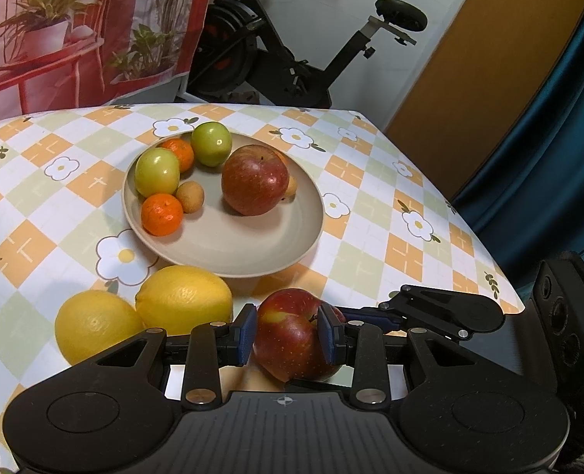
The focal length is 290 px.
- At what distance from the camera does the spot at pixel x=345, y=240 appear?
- 31 cm.
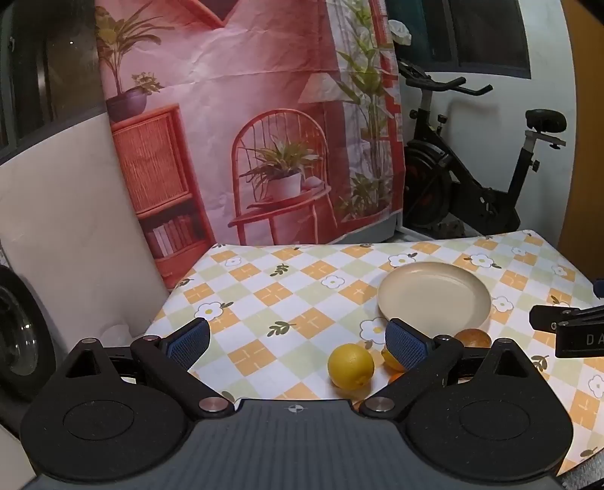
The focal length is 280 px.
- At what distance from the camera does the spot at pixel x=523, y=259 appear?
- 48 cm.
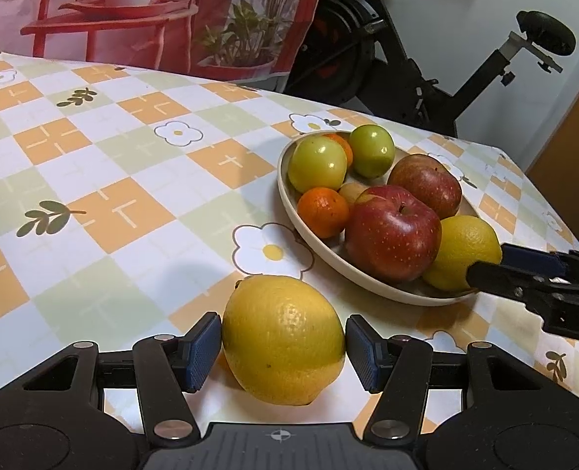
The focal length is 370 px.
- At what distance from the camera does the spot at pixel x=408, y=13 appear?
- 125 cm.
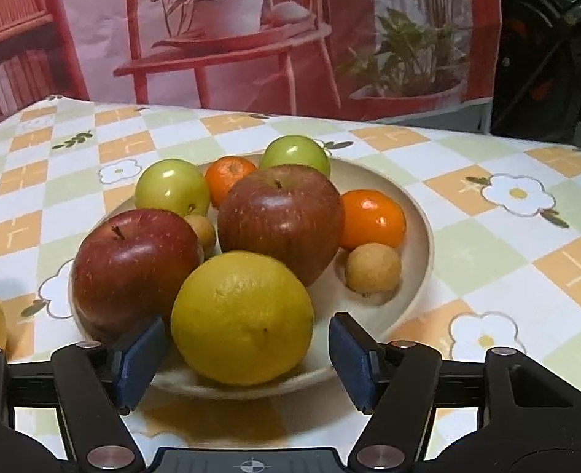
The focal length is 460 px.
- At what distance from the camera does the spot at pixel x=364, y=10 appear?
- 92 cm.
